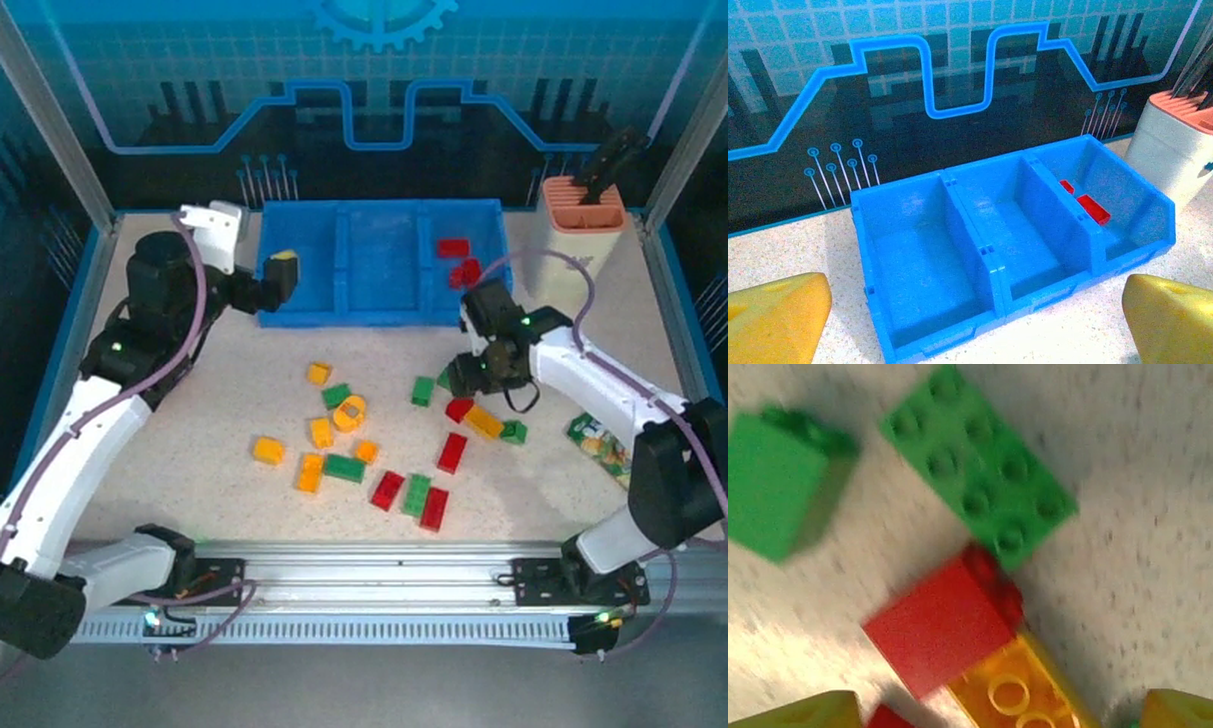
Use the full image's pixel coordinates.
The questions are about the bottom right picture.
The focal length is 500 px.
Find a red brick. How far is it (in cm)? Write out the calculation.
Position in the image: (942, 622)
Edges: (889, 663), (1008, 579)
Span in pixels = sqrt((1008 - 889)^2 + (663 - 579)^2) = 146 px
Physical span: about 4.6 cm
Distance = focal length * physical span / span in pixels = 500 * 4.6 / 146 = 15.8 cm
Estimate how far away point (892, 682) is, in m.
0.19
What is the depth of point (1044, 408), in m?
0.17
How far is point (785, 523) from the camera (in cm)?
15.0
